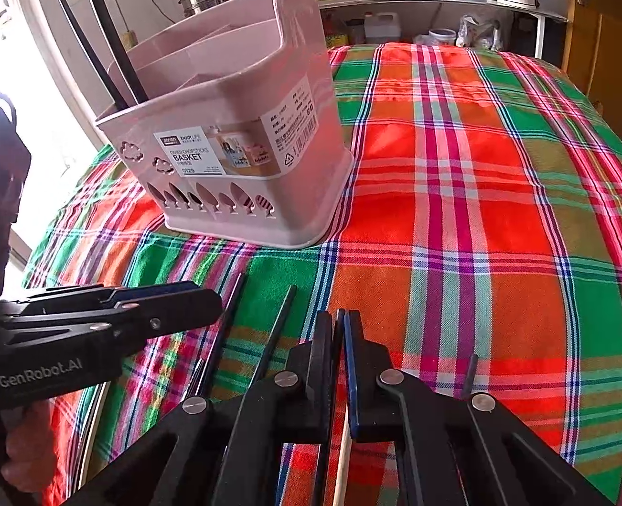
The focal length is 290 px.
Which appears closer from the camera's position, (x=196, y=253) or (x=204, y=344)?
(x=204, y=344)

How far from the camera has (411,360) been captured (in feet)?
0.41

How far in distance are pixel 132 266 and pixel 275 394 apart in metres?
0.20

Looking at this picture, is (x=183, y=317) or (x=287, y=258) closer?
(x=183, y=317)

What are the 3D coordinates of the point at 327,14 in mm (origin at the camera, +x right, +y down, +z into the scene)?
(47, -1061, 995)

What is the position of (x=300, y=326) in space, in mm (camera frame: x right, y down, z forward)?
(-6, 38, 150)

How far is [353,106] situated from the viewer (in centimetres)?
26.1

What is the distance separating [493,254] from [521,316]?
39mm

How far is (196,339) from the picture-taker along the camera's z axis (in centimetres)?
16.0

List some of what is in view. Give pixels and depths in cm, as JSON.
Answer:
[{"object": "plaid tablecloth", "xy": [479, 212], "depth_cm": 15.7}, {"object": "pale wooden chopstick", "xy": [340, 475], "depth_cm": 10.2}]

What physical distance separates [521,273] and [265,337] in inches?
5.57

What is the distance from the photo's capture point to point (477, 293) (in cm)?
13.1

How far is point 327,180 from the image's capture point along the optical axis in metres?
0.18

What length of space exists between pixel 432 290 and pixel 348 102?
0.22m

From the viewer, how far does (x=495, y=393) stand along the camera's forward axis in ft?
0.34

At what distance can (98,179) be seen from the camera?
13.34 inches

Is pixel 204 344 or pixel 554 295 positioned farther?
pixel 204 344

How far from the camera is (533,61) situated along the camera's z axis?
276 millimetres
